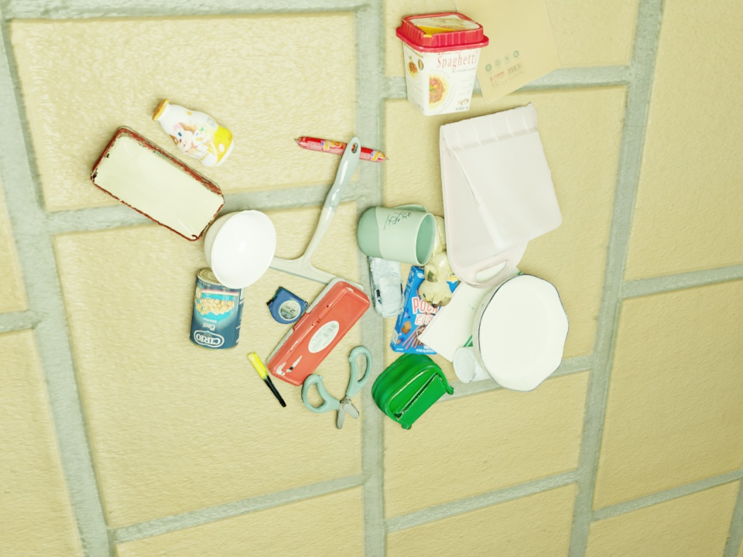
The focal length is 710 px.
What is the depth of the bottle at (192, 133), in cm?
98.0
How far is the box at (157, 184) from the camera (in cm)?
98.3
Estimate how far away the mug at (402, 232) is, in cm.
112.4
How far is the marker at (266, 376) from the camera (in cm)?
119.2
